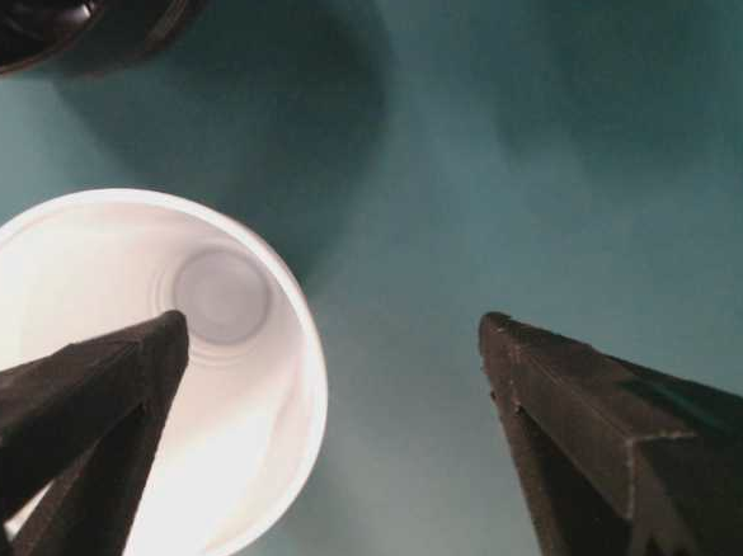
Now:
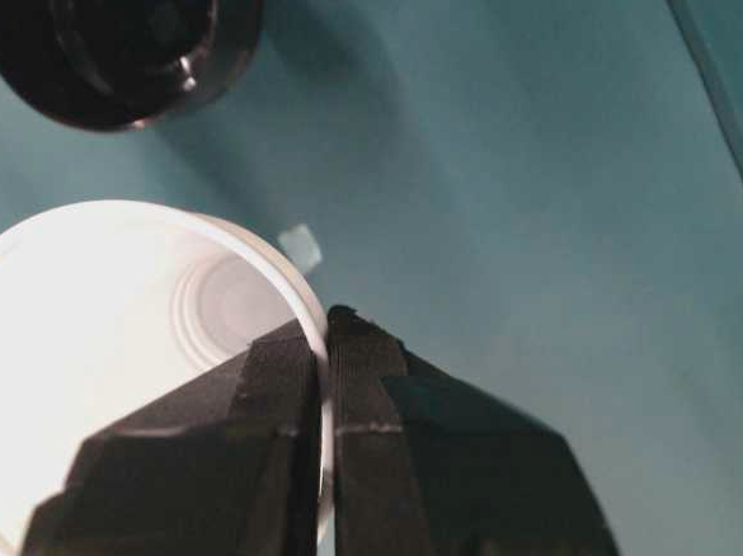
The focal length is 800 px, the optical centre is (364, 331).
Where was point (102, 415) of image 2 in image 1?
out of view
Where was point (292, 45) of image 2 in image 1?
out of view
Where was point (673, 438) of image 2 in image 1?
hidden
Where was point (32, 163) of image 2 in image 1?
out of view
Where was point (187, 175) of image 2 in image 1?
[96, 157]
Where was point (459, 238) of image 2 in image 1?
[464, 260]
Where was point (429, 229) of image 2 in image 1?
[425, 246]
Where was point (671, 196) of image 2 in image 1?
out of view
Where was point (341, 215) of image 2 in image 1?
[304, 221]
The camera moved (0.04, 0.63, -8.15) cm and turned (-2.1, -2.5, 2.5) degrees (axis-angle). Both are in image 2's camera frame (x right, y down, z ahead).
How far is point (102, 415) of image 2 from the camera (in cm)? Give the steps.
In image 1: out of view, so can't triangulate
Depth ≈ 15.7 cm
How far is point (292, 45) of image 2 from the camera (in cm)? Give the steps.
In image 1: out of view, so can't triangulate
Depth ≈ 28.1 cm
